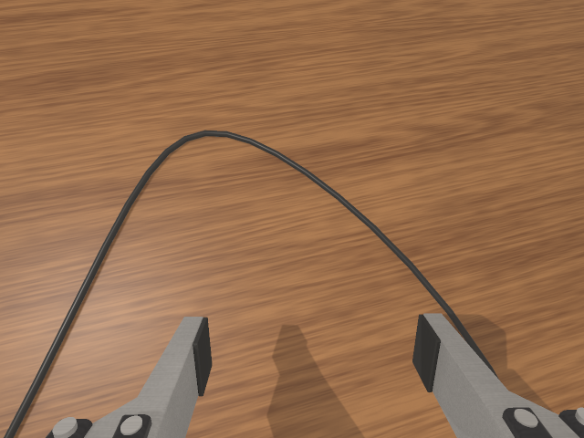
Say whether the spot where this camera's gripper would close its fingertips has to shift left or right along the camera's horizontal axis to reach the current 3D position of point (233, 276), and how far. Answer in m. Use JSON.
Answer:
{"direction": "left", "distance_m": 0.045}

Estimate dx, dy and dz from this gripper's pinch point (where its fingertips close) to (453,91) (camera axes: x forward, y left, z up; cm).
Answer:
(14.3, -12.4, 15.0)

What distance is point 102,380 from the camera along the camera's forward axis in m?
0.18

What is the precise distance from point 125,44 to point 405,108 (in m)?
0.22

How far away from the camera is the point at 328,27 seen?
0.28 m

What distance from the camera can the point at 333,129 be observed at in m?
0.24

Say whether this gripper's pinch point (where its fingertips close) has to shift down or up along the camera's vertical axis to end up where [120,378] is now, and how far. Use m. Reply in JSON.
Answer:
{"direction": "down", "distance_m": 0.042}

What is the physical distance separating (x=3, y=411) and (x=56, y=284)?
0.07m

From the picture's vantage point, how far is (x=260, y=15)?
274mm

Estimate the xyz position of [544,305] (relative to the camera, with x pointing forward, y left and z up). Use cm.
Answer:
(21.4, -16.6, -5.7)

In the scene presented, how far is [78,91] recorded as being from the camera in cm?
23.5

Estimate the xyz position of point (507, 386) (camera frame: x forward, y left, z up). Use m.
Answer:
(0.195, -0.129, -0.100)

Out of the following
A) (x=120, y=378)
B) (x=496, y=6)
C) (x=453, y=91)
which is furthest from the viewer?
(x=496, y=6)

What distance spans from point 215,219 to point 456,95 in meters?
0.22

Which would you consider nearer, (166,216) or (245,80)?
(166,216)

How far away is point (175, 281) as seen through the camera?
0.20 meters

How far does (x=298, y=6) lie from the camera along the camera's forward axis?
0.28 meters

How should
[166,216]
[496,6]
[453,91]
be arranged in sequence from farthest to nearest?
[496,6]
[453,91]
[166,216]

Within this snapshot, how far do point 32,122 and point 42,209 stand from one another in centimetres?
6.6

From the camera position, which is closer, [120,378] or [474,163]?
[120,378]

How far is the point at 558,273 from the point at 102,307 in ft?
0.97

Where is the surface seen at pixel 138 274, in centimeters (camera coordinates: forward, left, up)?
(19.7, 9.3, -3.3)

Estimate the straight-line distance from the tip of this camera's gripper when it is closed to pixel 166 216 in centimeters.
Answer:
13.4

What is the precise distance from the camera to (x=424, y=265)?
21.6cm

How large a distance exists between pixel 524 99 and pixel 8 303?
0.39m

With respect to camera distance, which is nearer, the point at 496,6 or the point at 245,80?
the point at 245,80

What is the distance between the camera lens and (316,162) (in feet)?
0.77
